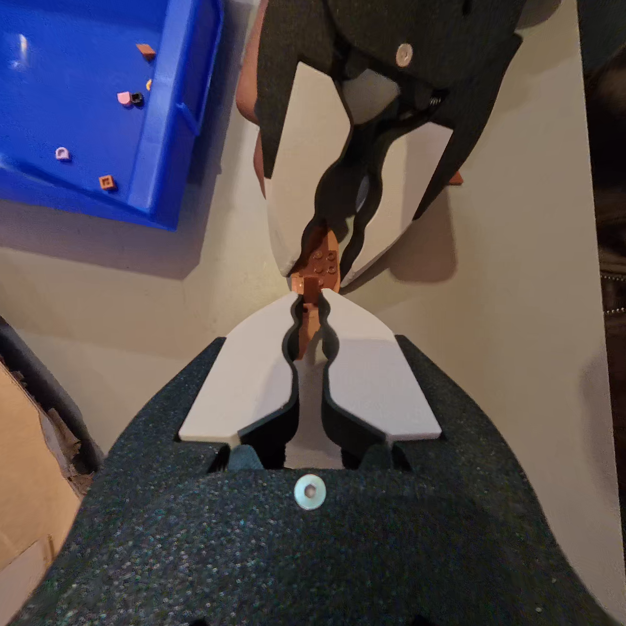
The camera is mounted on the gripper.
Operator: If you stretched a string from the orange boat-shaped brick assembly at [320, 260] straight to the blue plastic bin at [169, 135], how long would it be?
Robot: around 10.2 centimetres
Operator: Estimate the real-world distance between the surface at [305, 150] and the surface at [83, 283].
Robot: around 18.1 centimetres
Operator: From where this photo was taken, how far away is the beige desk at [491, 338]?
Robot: around 18.3 centimetres
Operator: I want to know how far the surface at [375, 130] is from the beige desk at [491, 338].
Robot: around 15.3 centimetres
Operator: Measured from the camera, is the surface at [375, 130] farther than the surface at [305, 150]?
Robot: yes
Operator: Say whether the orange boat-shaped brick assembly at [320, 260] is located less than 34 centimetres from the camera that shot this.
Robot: yes
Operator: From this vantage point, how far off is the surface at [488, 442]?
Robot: around 6.2 centimetres
